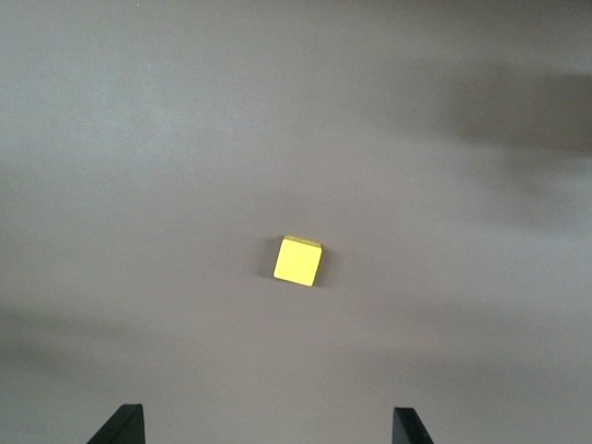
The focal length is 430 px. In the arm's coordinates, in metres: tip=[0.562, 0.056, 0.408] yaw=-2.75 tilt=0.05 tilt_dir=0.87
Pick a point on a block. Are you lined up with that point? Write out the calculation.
Block: pixel (298, 260)
Going straight down, the gripper lands at: (301, 271)
Error right in the picture ≈ -0.004 m
Error up in the picture ≈ 0.014 m
Picture right, in the arm's axes = (cos(yaw), sin(yaw)) = (cos(-2.75), sin(-2.75)) = (-0.924, -0.382)
Picture up, in the arm's axes = (-sin(yaw), cos(yaw)) = (0.382, -0.924)
Move = error right * picture right + error up * picture up = -0.004 * (-0.924, -0.382) + 0.014 * (0.382, -0.924) = (0.009, -0.011) m
Target = tip + move = (0.562, 0.056) + (0.009, -0.011) = (0.571, 0.045) m
Length of the move = sqrt(0.009^2 + (-0.011)^2) = 0.014 m
Lined up (within 0.02 m)? 0.014 < 0.02, so yes
